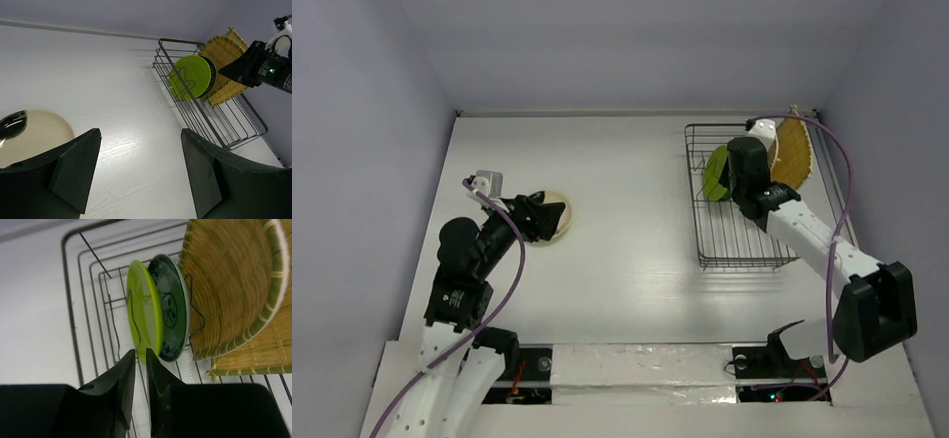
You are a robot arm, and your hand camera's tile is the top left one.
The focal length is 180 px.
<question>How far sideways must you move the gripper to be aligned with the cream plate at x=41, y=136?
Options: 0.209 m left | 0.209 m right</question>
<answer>0.209 m left</answer>
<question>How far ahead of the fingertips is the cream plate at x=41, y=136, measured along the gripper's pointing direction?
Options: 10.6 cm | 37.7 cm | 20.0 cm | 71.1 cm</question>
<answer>10.6 cm</answer>
